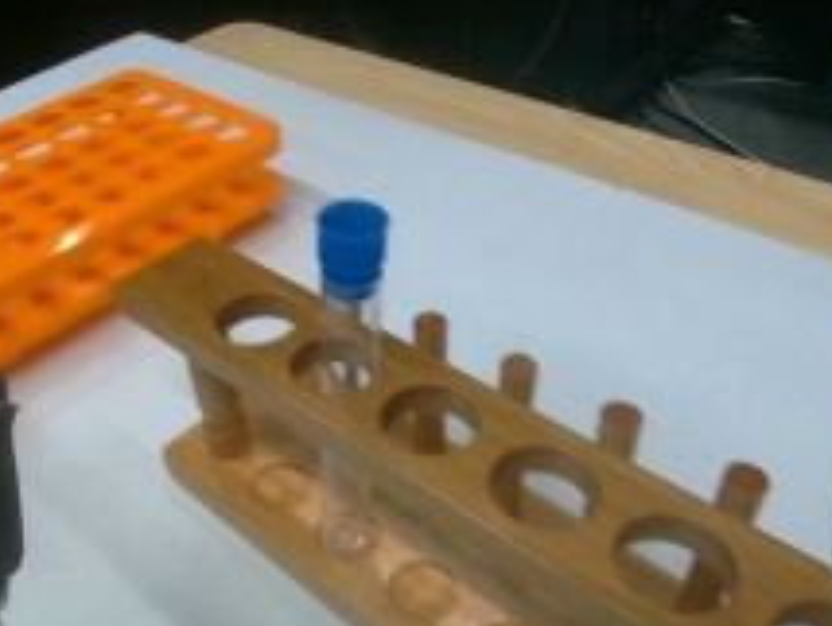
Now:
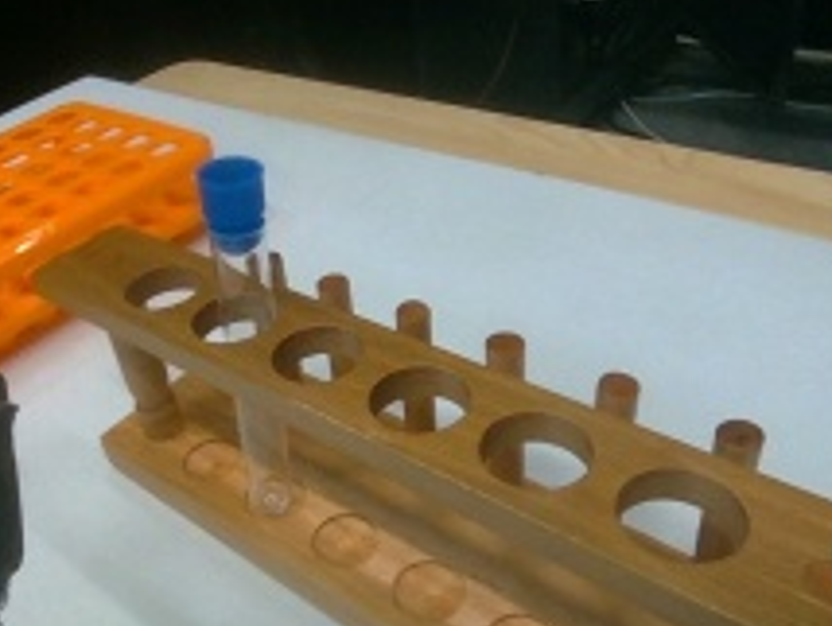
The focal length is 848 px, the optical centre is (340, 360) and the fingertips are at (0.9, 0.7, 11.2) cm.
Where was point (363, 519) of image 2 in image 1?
[441, 569]
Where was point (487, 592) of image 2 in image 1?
out of view
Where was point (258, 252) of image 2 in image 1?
[368, 304]
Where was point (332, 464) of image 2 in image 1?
[407, 507]
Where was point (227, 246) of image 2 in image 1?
[339, 295]
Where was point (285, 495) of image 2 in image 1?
[359, 534]
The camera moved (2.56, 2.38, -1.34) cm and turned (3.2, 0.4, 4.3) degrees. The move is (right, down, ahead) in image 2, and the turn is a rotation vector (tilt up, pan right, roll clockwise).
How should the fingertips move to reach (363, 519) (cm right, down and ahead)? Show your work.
Same point in image 1: (441, 569)
Lens distortion: small
Corrected for the turn = (441, 569) rotated by (-3.2, -0.4, -4.3) degrees = (454, 612)
Disparity in y = 612 - 519 = 93 px
Pixels from centre = 612 - 360 = 252 px
Depth = (focal length · move down - pixels from centre · move ahead) / disparity = (848 · 2.38 - 252 · (-1.34)) / 93 = (2018.24 - (-337.68)) / 93 = 2355.92 / 93 = 25.3 cm
Right of the camera = (x - centre x) · depth / focal length = (363 - 340) · 25.3 / 848 = 0.7 cm
Down from the camera = (y - centre y) · depth / focal length = (519 - 360) · 25.3 / 848 = 4.7 cm
Offset = (right, down, depth) - fingertips = (0.7, 4.7, 25.3) - (0.9, 0.7, 11.2) = (-0.2, 4.0, 14.1) cm
Between the fingers? no
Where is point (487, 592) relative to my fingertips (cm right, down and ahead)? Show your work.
Same point in image 1: out of view, so can't triangulate
Estimated depth ≈ 22.8 cm
Right of the camera = (x - centre x) · depth / focal length = (487 - 340) · 22.8 / 848 = 4.0 cm
Down from the camera = (y - centre y) · depth / focal length = (592 - 360) · 22.8 / 848 = 6.2 cm
Offset = (right, down, depth) - fingertips = (4.0, 6.2, 22.8) - (0.9, 0.7, 11.2) = (3.1, 5.5, 11.6) cm
Between the fingers? no
